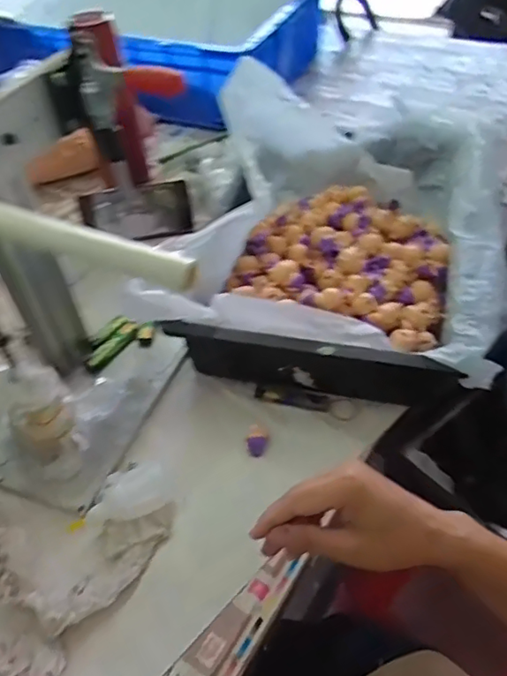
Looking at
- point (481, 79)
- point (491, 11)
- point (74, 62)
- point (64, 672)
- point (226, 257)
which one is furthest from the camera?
point (491, 11)

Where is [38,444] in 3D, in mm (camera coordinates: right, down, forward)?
(-216, 107, 533)

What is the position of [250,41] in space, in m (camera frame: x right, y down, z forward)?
(-0.006, -0.493, 0.937)

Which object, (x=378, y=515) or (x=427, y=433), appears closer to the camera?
(x=378, y=515)

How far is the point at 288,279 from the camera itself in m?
0.644

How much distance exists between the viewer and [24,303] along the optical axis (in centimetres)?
57.3

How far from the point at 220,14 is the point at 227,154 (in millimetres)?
519

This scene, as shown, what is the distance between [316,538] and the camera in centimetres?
37.1

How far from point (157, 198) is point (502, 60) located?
0.791 metres

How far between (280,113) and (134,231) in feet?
0.894

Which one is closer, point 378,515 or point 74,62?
point 378,515

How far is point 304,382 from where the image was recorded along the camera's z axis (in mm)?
589

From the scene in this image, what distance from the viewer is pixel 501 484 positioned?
0.681 m

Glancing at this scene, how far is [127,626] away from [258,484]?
17.4 centimetres

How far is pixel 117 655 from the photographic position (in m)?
0.428

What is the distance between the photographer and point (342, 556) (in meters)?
0.367

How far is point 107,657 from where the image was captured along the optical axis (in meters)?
0.425

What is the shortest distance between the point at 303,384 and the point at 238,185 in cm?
29.1

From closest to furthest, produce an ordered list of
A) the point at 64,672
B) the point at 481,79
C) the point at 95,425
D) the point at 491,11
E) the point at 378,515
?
the point at 378,515, the point at 64,672, the point at 95,425, the point at 481,79, the point at 491,11

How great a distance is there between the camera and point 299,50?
1.090 meters

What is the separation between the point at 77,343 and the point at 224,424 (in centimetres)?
20.9

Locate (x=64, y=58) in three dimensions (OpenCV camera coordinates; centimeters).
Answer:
(-17.1, -25.1, 50.1)

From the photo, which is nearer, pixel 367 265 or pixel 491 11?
pixel 367 265
